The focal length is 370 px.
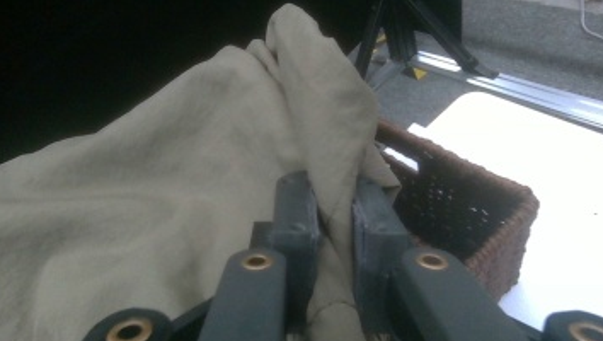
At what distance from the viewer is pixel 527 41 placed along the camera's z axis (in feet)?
4.533

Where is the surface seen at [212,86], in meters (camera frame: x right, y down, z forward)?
(-0.035, -0.033, 0.146)

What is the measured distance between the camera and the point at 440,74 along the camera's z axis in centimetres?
143.0

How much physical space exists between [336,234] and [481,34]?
166.4 cm

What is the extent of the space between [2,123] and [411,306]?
102.8 centimetres

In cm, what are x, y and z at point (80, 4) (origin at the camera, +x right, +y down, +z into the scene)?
(-49.0, -36.9, 80.7)

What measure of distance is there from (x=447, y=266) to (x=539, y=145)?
39.8 centimetres

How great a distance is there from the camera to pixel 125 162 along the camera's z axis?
0.540 ft

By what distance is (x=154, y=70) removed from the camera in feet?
3.202

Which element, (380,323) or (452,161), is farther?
(452,161)

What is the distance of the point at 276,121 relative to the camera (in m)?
0.127

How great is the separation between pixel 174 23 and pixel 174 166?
0.925m

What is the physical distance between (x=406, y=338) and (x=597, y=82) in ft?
4.834

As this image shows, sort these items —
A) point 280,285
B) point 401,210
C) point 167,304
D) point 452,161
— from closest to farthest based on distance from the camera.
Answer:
point 280,285
point 167,304
point 452,161
point 401,210

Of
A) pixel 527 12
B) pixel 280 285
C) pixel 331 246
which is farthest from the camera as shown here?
pixel 527 12

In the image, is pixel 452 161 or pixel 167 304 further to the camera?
pixel 452 161

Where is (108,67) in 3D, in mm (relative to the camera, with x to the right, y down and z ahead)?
(-478, -255, 901)

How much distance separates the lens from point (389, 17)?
137.5 cm

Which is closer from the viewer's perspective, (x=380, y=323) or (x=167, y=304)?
(x=380, y=323)

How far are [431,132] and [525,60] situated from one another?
1.147m

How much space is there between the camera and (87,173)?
16.8cm

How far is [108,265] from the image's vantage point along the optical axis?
0.450ft

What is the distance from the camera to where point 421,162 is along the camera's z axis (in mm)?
294
